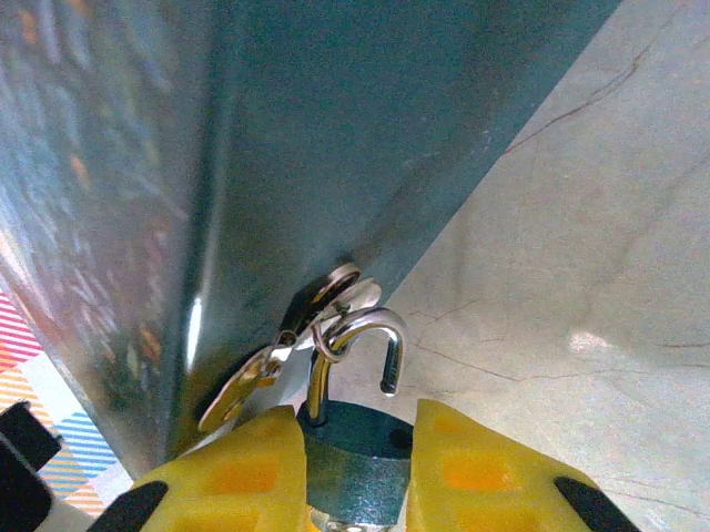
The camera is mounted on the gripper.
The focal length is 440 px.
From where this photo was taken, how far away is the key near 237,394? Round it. ~8cm
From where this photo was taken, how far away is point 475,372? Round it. ~12cm
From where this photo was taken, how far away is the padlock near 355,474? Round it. ~8cm
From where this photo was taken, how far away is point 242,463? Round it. ~7cm
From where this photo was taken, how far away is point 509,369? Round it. ~11cm
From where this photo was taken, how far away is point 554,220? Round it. ~9cm
